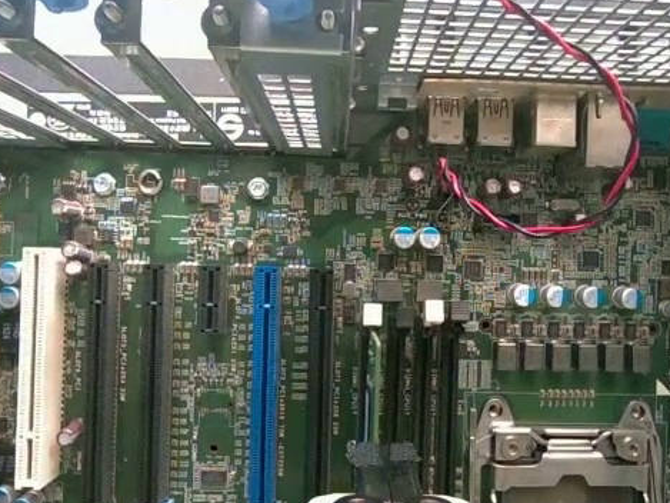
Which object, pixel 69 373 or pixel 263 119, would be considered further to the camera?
pixel 69 373

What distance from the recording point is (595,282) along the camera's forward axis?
0.715ft

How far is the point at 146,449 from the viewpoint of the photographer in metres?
0.212

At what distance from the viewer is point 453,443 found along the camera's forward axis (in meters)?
0.214

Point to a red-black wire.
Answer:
[636, 142]

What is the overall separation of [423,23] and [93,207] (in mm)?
145

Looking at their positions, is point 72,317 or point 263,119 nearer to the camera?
point 263,119

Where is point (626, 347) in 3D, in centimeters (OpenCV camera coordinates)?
(11.4, 3.8, 21.4)

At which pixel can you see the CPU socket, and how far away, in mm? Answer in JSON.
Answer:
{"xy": [570, 452], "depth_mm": 210}

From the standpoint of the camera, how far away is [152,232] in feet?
0.718

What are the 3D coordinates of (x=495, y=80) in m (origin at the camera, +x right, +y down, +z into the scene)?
(0.053, -0.056, 0.184)

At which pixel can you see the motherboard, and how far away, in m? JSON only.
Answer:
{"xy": [185, 209], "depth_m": 0.219}

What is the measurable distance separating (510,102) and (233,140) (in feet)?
0.330

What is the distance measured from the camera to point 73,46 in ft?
0.383

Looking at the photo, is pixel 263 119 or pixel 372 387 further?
pixel 372 387

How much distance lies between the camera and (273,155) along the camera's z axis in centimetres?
21.9

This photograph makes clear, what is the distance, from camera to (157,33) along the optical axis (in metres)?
0.112

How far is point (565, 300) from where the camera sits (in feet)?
0.709

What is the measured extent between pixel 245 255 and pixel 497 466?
4.93 inches

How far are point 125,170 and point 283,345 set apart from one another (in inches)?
3.58
